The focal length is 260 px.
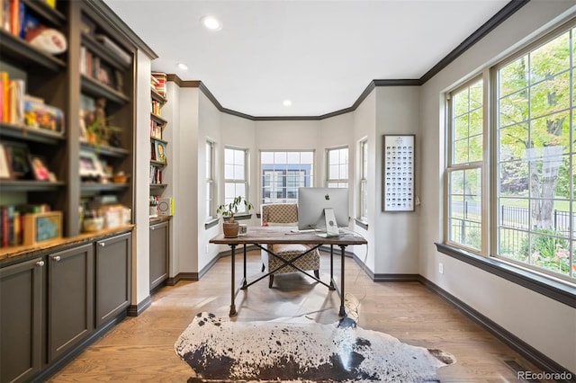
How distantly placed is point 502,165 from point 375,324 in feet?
5.76

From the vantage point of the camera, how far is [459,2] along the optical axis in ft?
6.30

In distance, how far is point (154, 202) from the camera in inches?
122

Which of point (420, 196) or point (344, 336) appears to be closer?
point (344, 336)

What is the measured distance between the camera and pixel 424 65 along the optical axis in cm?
290

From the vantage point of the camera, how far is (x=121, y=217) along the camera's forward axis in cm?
42

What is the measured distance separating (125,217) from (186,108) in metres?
3.28

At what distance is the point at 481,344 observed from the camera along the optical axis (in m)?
2.00

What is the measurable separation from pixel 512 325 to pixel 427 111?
2.33 metres

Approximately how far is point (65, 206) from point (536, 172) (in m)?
2.63

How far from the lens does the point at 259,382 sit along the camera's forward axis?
161 centimetres

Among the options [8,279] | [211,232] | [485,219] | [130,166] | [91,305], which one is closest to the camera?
[130,166]

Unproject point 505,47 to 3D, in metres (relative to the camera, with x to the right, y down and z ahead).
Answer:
(1.72, -1.15, 2.04)

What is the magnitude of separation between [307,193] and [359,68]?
1.63 meters

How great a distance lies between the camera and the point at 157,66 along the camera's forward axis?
292 centimetres

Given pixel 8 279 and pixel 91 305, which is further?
pixel 91 305

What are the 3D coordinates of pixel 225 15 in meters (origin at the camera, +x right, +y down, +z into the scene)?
(-0.50, -1.41, 2.06)

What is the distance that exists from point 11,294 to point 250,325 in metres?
1.58

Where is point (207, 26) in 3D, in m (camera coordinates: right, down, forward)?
(-0.69, -1.41, 2.19)

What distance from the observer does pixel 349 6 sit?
6.41ft

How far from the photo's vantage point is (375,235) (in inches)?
132

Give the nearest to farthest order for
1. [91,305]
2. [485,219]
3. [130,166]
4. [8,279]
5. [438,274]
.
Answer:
[130,166]
[8,279]
[91,305]
[485,219]
[438,274]

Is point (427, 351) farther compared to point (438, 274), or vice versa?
point (438, 274)
